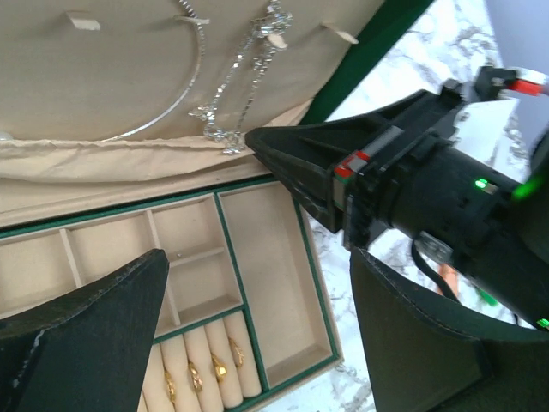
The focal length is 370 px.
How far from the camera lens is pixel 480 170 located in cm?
18.5

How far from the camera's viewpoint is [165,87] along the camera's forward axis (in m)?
0.190

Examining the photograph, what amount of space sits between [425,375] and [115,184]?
0.709 feet

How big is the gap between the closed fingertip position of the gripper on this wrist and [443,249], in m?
0.101

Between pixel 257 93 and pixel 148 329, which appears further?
pixel 257 93

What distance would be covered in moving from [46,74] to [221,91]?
0.087 metres

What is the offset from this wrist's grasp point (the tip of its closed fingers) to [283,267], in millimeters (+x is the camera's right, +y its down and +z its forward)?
(14, 30, 156)

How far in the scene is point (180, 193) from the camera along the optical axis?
263 millimetres

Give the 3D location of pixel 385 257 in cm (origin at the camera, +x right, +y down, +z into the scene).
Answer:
(12.7, 5.9, 42.4)

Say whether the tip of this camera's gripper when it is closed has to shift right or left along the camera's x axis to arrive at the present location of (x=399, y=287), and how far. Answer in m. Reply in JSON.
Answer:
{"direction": "right", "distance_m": 0.041}

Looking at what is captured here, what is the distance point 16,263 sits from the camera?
0.216 metres

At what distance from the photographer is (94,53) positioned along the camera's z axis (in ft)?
0.505

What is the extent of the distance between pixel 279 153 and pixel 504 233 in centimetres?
13.2

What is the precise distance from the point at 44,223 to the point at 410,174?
20.9cm

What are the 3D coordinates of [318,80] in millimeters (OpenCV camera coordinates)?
(29, -81, 241)

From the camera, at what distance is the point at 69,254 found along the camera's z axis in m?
0.225

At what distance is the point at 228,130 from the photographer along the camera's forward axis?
248mm

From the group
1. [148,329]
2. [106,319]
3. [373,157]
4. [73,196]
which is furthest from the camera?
[73,196]

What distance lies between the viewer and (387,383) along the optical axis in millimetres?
101

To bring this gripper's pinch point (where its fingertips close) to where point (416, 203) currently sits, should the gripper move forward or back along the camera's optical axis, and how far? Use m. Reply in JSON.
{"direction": "forward", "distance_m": 0.044}

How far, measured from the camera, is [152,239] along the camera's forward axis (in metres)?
0.254

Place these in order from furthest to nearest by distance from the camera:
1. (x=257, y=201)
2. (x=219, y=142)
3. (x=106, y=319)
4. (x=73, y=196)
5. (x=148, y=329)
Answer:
(x=257, y=201) → (x=219, y=142) → (x=73, y=196) → (x=148, y=329) → (x=106, y=319)

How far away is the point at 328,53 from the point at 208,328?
0.194 m

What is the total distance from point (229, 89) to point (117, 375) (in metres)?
0.160

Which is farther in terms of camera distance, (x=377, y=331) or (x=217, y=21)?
(x=217, y=21)

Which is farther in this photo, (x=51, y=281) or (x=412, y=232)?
(x=51, y=281)

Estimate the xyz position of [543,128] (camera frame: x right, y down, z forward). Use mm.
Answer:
(452, -130, 617)
